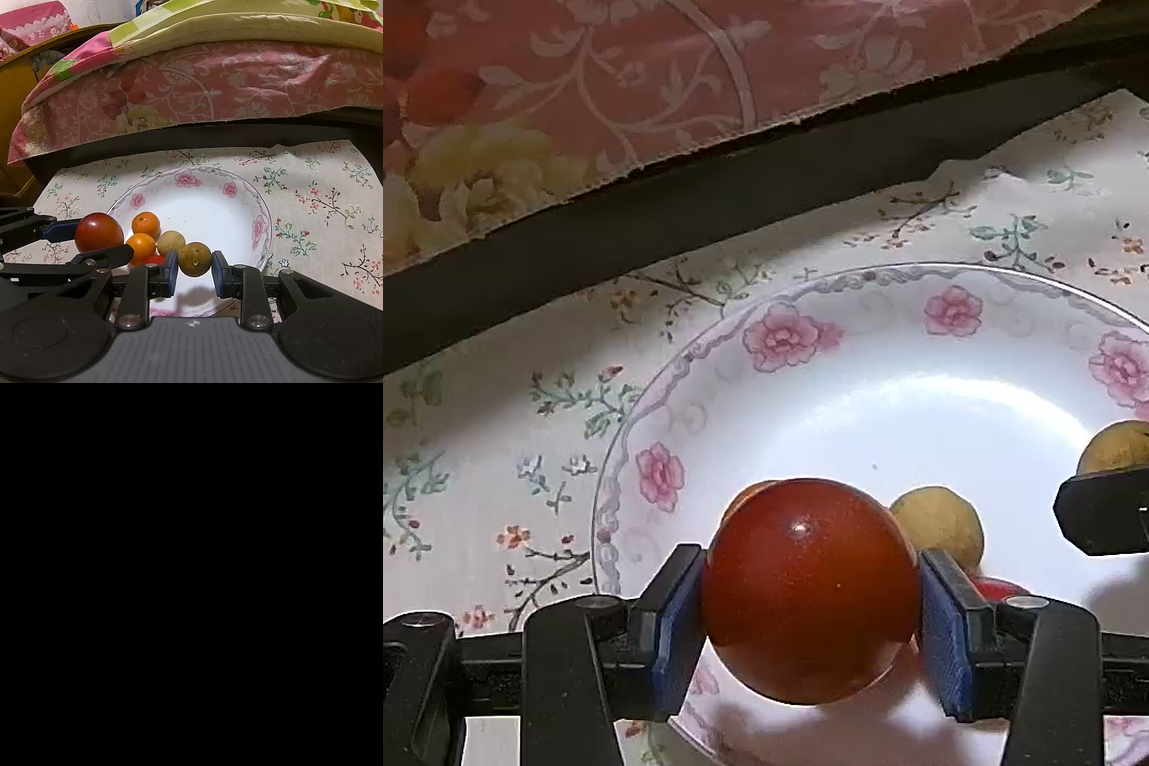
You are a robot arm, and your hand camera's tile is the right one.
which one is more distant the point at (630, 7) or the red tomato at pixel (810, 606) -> Measured from the camera, the farther of the point at (630, 7) and the red tomato at pixel (810, 606) is the point at (630, 7).
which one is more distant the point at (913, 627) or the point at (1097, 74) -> Measured from the camera, the farther of the point at (913, 627) and the point at (1097, 74) is the point at (1097, 74).
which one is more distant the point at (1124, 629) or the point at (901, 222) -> Measured from the camera, the farther of the point at (1124, 629) and the point at (901, 222) is the point at (901, 222).
